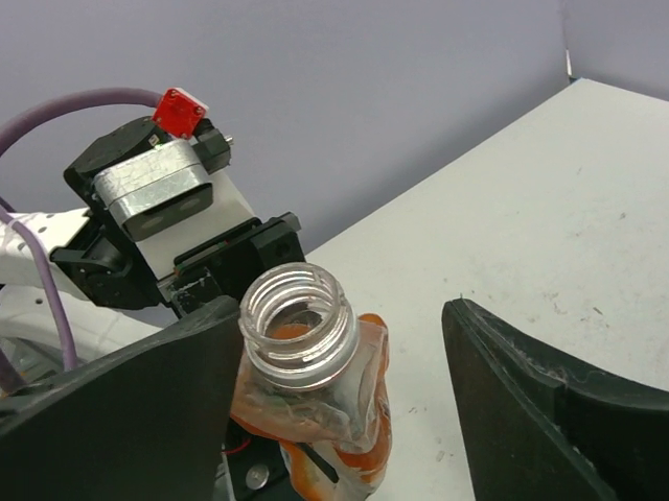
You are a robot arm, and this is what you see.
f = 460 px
**How far do the fingertips need to slide left or right to match up with the orange-labelled bottle (millimetres)?**
Left: 9 mm.

